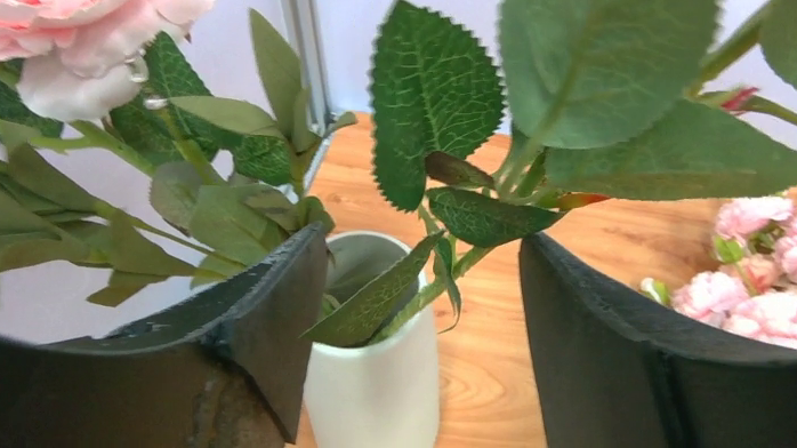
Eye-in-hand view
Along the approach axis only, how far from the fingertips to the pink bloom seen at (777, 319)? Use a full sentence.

The forward distance from the fingertips along the gripper's pointing direction to the pink bloom seen at (777, 319) is 2.8 inches.

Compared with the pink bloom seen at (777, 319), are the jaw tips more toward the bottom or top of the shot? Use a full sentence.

The jaw tips are nearer the top of the shot than the pink bloom seen at (777, 319).

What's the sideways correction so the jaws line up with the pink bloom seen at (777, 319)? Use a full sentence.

Centering the tool tip on the pink bloom seen at (777, 319) calls for a sideways translation of 10.5 inches to the right.

